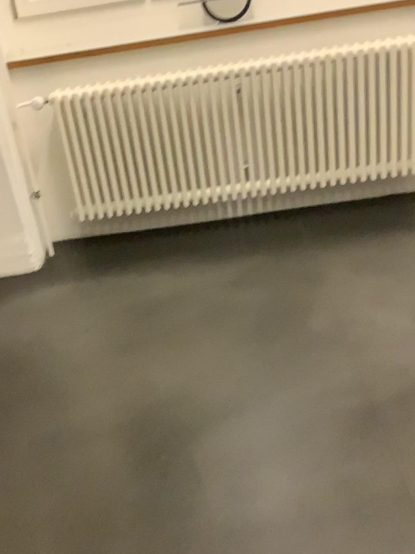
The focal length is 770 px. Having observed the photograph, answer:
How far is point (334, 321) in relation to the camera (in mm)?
2769

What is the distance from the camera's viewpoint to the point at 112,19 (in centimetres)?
357

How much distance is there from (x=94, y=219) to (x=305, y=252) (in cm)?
107

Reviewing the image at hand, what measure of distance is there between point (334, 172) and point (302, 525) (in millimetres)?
2109

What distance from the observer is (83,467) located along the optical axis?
2194mm

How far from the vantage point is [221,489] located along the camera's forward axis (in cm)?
204

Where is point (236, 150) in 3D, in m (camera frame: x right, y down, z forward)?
(0.13, -0.58, 3.59)

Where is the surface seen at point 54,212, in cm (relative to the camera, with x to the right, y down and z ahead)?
(-73, -31, 368)

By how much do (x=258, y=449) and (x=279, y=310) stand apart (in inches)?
32.2

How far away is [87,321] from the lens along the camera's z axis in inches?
119

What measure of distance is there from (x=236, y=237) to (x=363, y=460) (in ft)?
5.59

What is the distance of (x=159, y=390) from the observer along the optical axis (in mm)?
2513

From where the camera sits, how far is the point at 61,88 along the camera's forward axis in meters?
3.48

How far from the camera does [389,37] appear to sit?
3590mm

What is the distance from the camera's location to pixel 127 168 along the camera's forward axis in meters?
3.59

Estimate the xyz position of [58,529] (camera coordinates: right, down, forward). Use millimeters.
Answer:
(-389, 656, 1961)
